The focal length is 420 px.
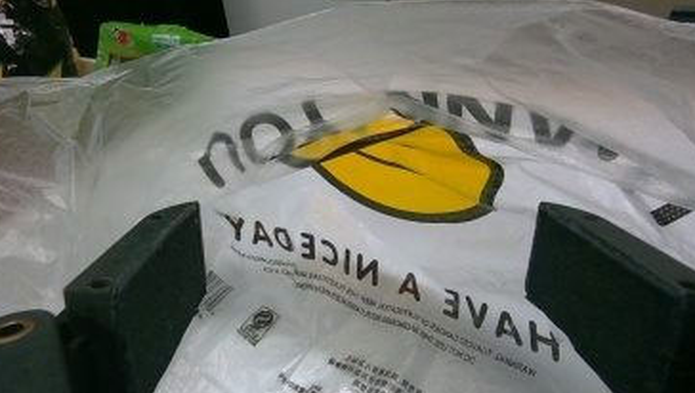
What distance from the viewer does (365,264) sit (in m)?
0.231

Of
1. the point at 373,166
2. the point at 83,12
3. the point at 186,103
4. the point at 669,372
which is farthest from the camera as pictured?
the point at 83,12

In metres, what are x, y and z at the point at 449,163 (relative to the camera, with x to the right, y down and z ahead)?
(0.044, -0.014, 0.182)

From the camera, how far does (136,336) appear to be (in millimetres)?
68

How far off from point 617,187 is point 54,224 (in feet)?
0.680

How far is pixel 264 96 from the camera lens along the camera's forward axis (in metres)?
0.169

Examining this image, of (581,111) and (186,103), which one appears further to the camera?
(186,103)

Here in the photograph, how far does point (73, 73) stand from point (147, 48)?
0.317 ft

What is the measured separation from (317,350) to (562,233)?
15.6cm

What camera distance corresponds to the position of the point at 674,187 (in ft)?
0.435

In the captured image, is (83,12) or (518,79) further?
(83,12)

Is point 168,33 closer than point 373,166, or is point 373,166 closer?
point 373,166

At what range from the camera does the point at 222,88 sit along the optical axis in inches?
6.41

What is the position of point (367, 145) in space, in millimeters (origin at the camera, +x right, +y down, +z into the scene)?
(9, -23, 188)

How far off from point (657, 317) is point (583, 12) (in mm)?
83

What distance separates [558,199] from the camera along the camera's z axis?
160 millimetres

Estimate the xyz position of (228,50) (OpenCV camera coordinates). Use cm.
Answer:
(-4.3, -5.3, 14.9)

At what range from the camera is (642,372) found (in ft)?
0.243

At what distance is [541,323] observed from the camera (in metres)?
0.192

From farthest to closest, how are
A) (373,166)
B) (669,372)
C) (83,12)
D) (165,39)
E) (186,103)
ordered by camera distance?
(83,12), (165,39), (373,166), (186,103), (669,372)

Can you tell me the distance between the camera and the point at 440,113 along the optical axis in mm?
168

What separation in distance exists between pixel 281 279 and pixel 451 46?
0.518 feet

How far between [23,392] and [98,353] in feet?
0.057
